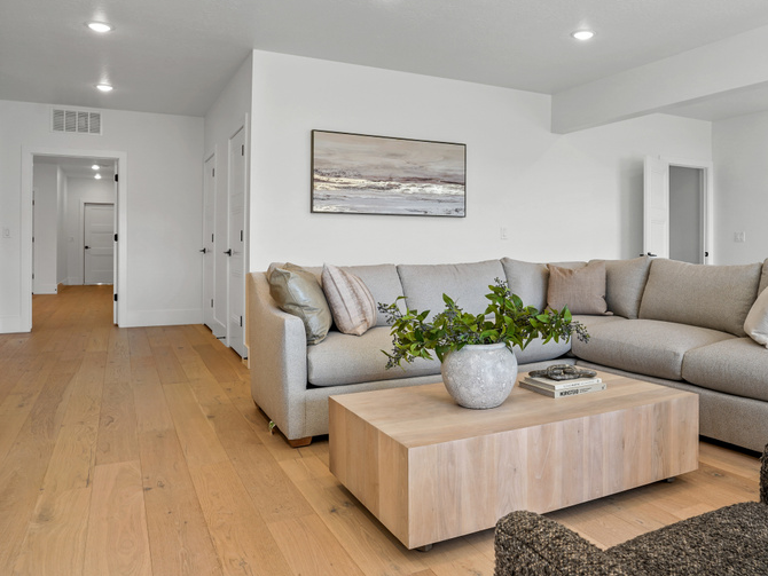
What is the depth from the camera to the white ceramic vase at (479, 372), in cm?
230.7
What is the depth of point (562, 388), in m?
2.557
